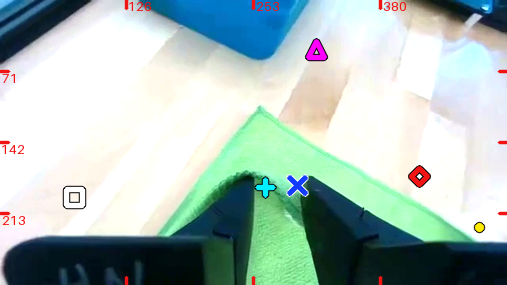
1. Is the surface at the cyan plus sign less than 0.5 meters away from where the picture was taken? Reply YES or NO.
YES.
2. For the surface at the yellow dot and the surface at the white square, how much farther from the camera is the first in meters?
0.035 meters.
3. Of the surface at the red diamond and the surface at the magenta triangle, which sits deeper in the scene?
The surface at the magenta triangle.
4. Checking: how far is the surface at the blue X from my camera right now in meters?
0.217 meters.
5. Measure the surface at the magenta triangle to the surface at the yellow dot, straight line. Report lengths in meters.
0.234 meters.
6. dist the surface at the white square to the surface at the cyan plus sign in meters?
0.145 meters.
